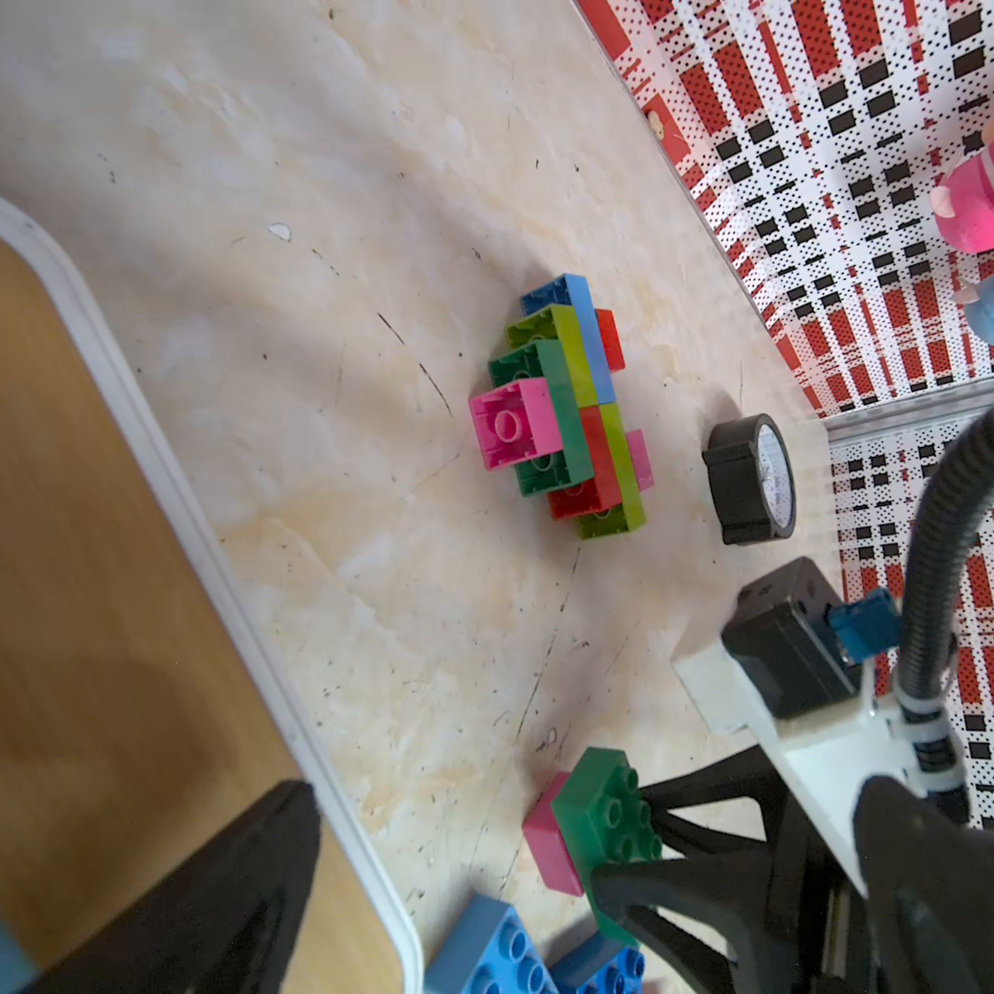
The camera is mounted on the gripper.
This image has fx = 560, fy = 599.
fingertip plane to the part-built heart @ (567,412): 18.8 centimetres
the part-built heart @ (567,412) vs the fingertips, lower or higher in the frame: higher
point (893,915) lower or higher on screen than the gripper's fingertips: lower
